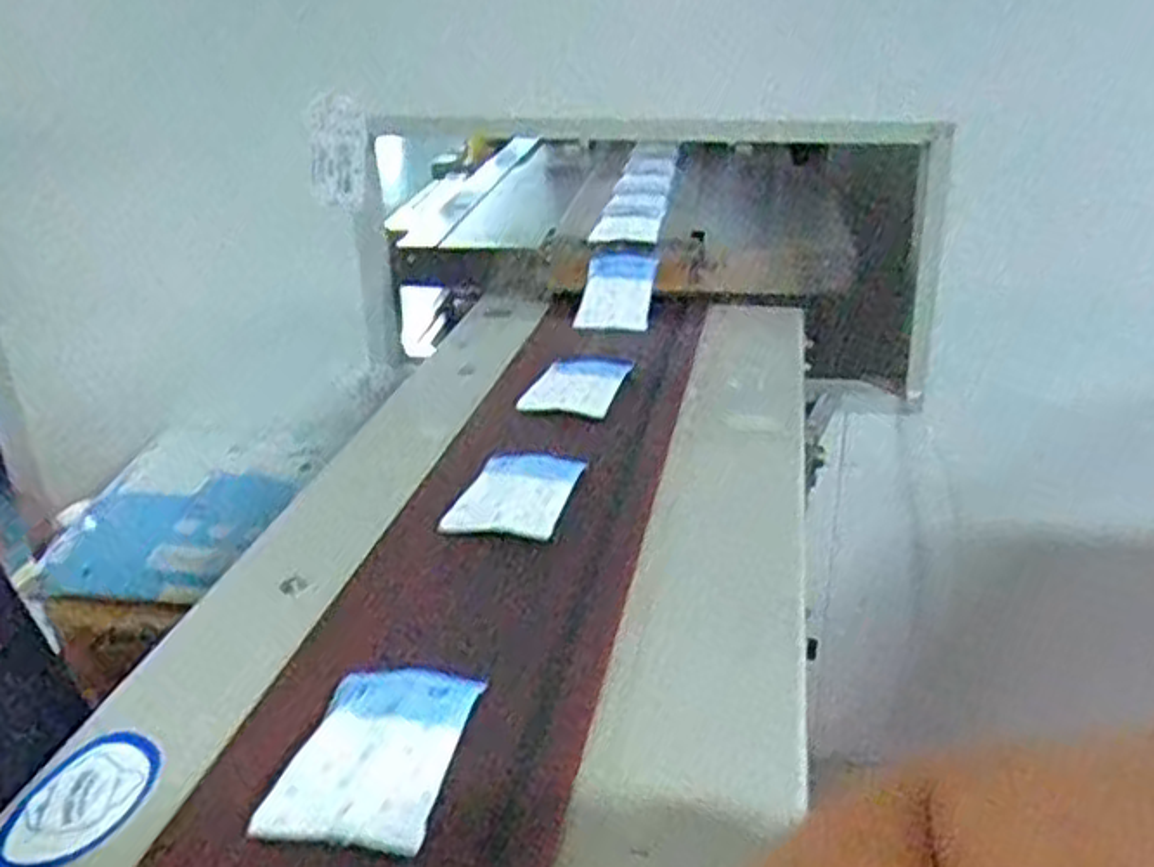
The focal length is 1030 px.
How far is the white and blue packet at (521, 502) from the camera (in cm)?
82.9
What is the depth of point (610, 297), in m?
1.22
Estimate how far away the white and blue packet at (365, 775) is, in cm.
55.6
